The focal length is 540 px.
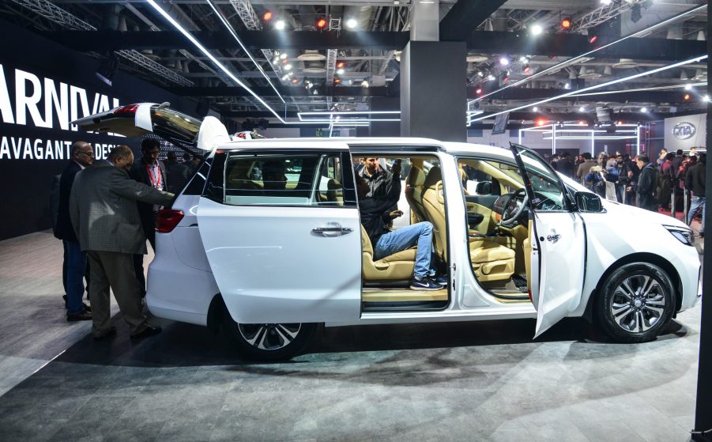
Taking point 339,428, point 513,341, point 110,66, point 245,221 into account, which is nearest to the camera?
point 339,428

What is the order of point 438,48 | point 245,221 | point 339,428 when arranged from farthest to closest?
point 438,48
point 245,221
point 339,428

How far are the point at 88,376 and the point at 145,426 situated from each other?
3.13ft

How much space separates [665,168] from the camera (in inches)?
446

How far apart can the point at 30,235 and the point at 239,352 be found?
28.0ft

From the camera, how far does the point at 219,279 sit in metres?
3.41

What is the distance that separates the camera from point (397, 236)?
4117 mm

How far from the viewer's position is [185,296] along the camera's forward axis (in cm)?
361

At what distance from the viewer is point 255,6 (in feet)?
34.7

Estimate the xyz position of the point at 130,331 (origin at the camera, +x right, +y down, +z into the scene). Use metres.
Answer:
(-1.80, 0.88, 4.30)

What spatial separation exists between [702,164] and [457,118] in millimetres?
4353

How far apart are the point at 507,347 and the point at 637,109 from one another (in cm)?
2762

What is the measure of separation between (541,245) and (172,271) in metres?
2.42

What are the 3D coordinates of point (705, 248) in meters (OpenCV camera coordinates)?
(1.55, 0.12, 2.39)

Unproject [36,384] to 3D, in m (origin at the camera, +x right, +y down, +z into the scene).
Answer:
(-2.07, 1.06, 3.49)

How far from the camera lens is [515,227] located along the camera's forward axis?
14.9ft

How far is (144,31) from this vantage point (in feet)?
35.0

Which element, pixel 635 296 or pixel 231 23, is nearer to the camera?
pixel 635 296

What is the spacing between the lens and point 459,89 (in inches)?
355

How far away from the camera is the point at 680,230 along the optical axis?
4.08 metres

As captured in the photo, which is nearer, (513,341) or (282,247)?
(282,247)

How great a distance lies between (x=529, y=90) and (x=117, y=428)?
1907 cm

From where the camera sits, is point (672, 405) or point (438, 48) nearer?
point (672, 405)
